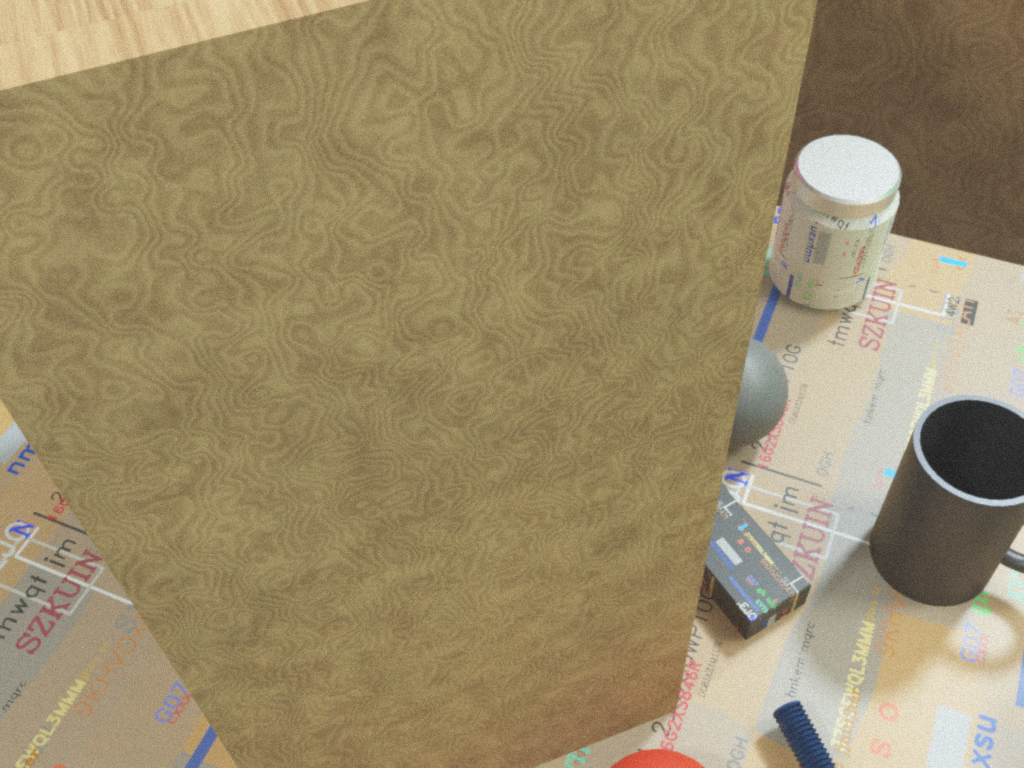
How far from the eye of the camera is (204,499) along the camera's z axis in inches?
11.88

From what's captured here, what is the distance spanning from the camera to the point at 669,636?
19.39 inches

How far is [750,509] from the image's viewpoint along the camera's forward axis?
0.64 m

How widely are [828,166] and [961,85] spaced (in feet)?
1.44

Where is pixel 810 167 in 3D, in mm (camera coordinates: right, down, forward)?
(182, -132, 678)

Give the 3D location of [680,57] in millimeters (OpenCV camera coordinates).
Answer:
(38, -73, 249)

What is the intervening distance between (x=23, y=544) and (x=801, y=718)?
44.2cm

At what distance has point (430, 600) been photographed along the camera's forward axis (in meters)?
0.39

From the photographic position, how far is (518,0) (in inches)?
8.75

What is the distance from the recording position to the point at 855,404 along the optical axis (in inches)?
26.98

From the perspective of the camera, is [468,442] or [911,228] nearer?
[468,442]

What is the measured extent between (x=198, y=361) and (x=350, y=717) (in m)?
0.22

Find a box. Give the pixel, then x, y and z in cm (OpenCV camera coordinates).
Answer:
(749, 571), at (12.6, 10.0, 59.1)

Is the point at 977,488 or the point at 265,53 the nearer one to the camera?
the point at 265,53

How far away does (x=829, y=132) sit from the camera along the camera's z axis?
44.25 inches

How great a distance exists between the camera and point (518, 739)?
0.52 metres

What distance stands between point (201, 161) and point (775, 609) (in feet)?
1.45

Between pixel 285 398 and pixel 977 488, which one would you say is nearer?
pixel 285 398
